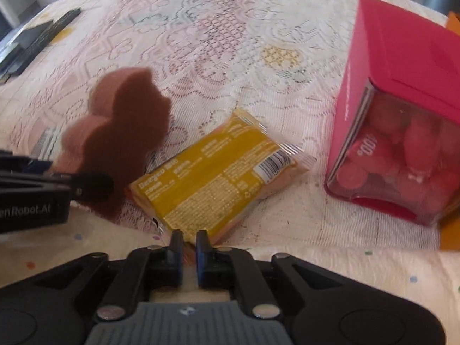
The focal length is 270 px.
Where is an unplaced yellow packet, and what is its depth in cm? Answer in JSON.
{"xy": [215, 182], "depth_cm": 18.5}
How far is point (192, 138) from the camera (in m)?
0.244
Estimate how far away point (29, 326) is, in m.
0.046
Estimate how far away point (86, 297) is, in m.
0.065
